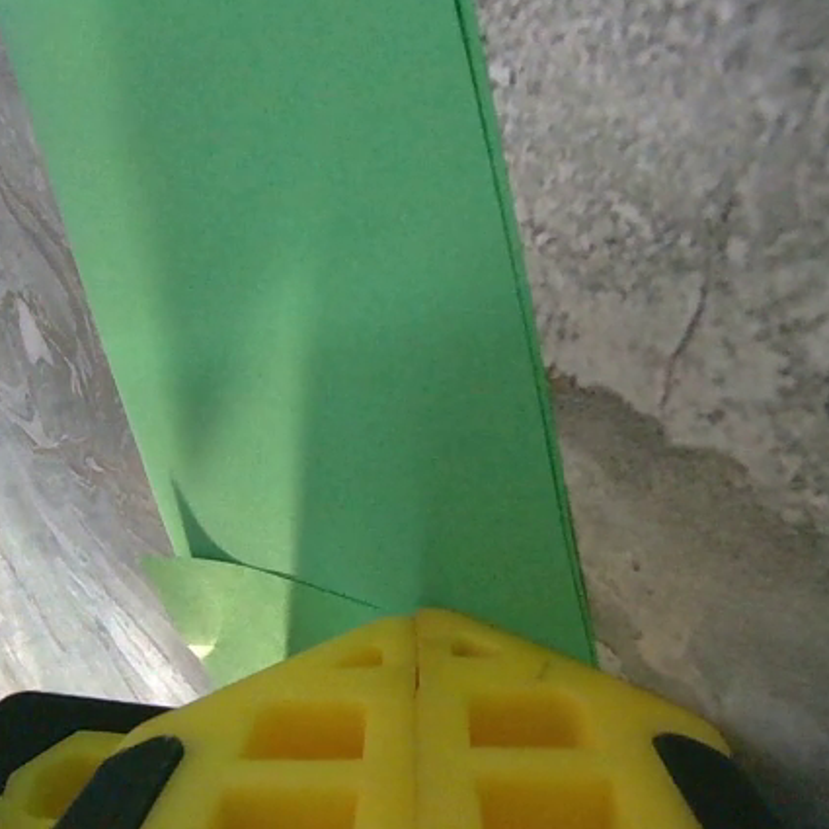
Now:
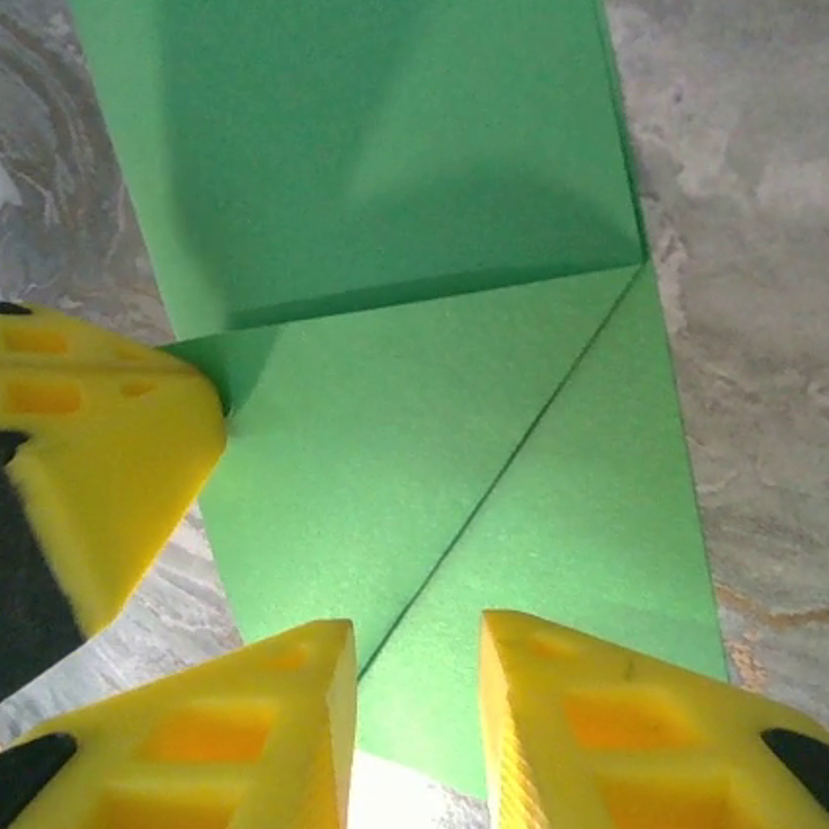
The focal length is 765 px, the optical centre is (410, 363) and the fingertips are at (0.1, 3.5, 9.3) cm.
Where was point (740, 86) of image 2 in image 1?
[703, 588]
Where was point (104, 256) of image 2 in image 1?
[119, 441]
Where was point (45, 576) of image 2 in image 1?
out of view
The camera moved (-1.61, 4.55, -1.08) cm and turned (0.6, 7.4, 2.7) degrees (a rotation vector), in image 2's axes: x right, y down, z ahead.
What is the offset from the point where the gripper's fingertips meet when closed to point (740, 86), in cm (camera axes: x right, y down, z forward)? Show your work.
In image 1: (703, 588)
Lens distortion: small
Corrected for the turn = (703, 588) rotated by (-0.6, -7.4, -2.7) degrees = (605, 576)
Parallax in y = 576 - 86 = 490 px
Pixels from centre = 576 - 363 = 213 px
Depth = (focal length * move down - pixels from centre * move ahead) / parallax = (765 * 4.55 - 213 * (-1.08)) / 490 = (3480.75 - (-230.04)) / 490 = 3710.79 / 490 = 7.6 cm
Right of the camera = (x - centre x) * depth / focal length = (740 - 410) * 7.6 / 765 = 3.3 cm
Down from the camera = (y - centre y) * depth / focal length = (86 - 363) * 7.6 / 765 = -2.8 cm
From the fingertips = (right, down, depth) - fingertips = (3.3, -2.8, 7.6) - (0.1, 3.5, 9.3) = (3.2, -6.3, -1.7) cm
Between the fingers? no
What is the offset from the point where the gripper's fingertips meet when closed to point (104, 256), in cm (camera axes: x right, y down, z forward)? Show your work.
In image 1: (119, 441)
Lens distortion: small
Corrected for the turn = (119, 441) rotated by (-0.6, -7.4, -2.7) degrees = (4, 471)
Parallax in y = 471 - 256 = 215 px
Pixels from centre = 471 - 363 = 108 px
Depth = (focal length * move down - pixels from centre * move ahead) / parallax = (765 * 4.55 - 108 * (-1.08)) / 215 = (3480.75 - (-116.64)) / 215 = 3597.39 / 215 = 16.7 cm
Right of the camera = (x - centre x) * depth / focal length = (104 - 410) * 16.7 / 765 = -6.7 cm
Down from the camera = (y - centre y) * depth / focal length = (256 - 363) * 16.7 / 765 = -2.3 cm
From the fingertips = (right, down, depth) - fingertips = (-6.7, -2.3, 16.7) - (0.1, 3.5, 9.3) = (-6.8, -5.8, 7.4) cm
Between the fingers? no
